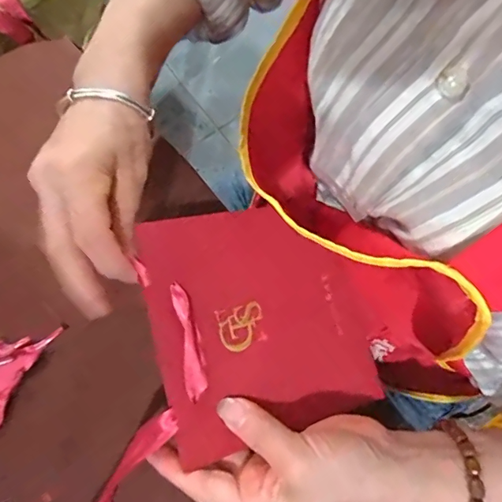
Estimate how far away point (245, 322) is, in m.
0.278
